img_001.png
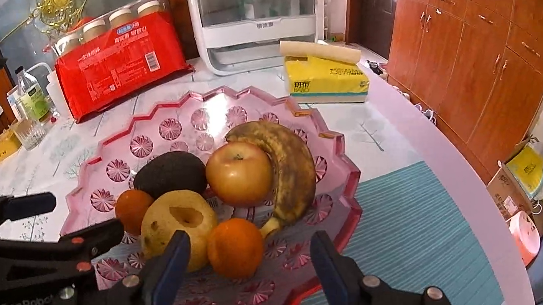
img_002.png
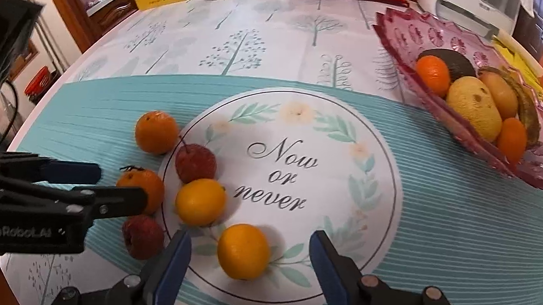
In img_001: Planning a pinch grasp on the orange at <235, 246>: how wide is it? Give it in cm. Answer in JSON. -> {"answer_cm": 4.2}
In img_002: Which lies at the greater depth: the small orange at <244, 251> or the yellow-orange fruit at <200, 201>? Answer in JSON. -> {"answer": "yellow-orange fruit"}
